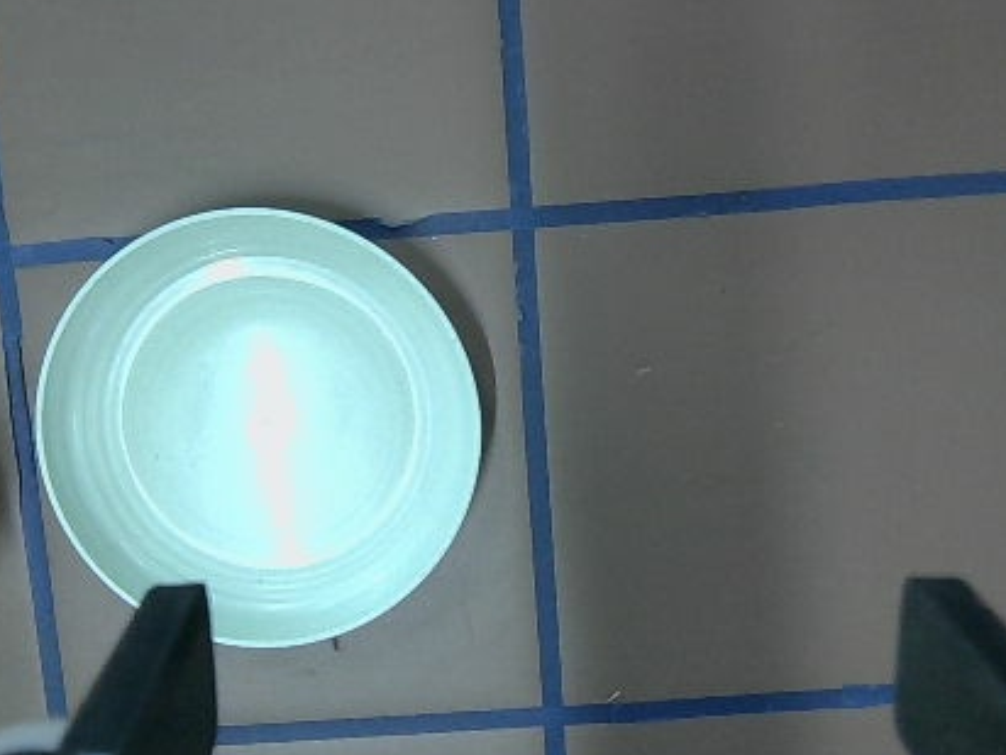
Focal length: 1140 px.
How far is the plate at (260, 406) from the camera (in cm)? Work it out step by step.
Actual span ≈ 19.7 cm
Edges: (55, 336), (465, 514)
Span in pixels = √((465 - 55)² + (514 - 336)²) = 447 px
Depth = focal length · actual span / span in pixels = 1140 · 19.7 / 447 = 50.2 cm
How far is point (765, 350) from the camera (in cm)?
51.8
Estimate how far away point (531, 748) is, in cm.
54.7
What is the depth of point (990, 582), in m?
0.530
